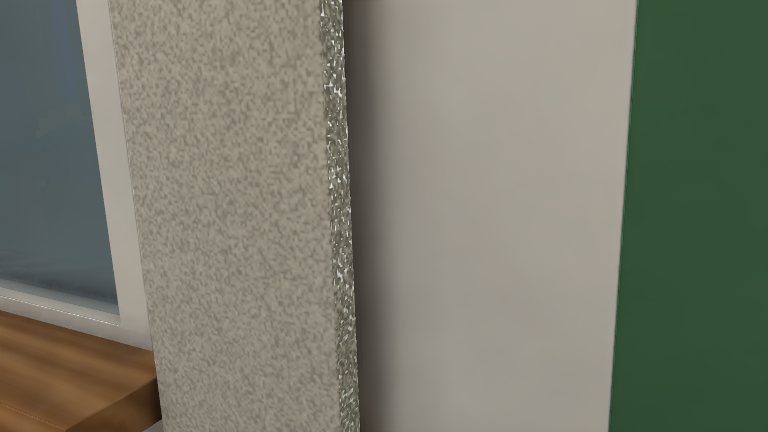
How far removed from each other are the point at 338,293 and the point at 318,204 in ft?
0.22

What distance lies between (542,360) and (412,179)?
0.18 meters

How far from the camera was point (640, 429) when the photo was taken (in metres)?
0.43

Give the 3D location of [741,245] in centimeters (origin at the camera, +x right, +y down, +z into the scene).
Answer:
(23.2, 1.9, 37.4)

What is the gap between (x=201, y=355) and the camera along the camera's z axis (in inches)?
19.42

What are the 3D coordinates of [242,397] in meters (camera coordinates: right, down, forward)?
(-0.118, 0.152, 0.480)

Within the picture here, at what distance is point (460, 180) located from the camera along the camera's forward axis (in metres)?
0.46

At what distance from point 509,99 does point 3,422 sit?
1.686ft

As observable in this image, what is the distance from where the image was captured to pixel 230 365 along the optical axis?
47.9 centimetres

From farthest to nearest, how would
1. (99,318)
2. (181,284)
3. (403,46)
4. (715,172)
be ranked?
(99,318) → (181,284) → (403,46) → (715,172)

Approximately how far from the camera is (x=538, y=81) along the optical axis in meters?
0.41

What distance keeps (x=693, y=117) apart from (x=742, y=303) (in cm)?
12.7

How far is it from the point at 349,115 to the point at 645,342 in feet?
0.95

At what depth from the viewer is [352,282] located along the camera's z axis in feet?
1.43

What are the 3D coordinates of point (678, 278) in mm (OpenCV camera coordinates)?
(203, 43, 396)

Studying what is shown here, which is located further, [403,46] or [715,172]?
[403,46]

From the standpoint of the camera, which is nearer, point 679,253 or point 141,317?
point 679,253

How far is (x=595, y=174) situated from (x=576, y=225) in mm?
40

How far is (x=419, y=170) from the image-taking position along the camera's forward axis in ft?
1.54

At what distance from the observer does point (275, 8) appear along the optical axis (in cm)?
38.4

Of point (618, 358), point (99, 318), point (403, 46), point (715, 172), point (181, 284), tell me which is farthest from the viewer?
point (99, 318)

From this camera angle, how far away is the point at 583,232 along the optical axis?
1.375ft

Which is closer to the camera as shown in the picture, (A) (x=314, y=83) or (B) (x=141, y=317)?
(A) (x=314, y=83)
